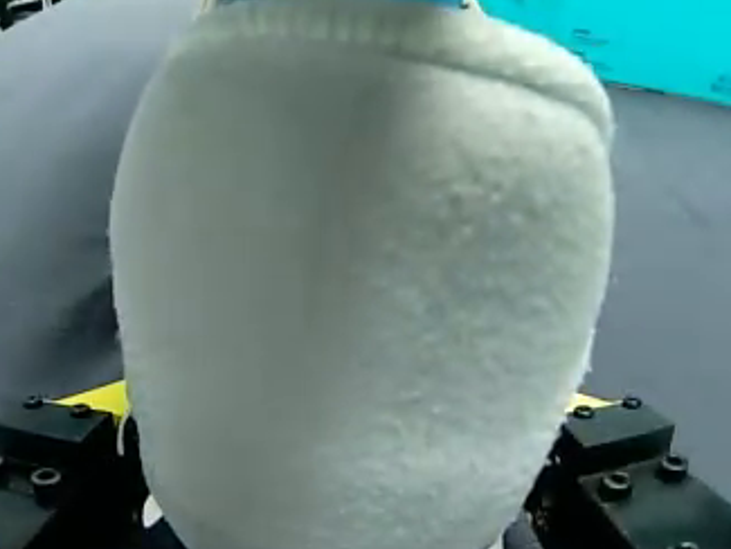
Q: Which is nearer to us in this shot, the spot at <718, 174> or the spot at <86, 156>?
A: the spot at <86, 156>
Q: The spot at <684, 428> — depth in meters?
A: 0.134m
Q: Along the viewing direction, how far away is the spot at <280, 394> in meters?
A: 0.056m
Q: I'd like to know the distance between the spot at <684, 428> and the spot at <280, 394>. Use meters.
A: 0.152m
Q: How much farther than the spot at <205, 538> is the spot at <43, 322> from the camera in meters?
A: 0.077m
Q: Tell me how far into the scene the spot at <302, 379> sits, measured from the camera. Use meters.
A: 0.055m
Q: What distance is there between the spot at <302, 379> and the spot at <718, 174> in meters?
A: 0.363m
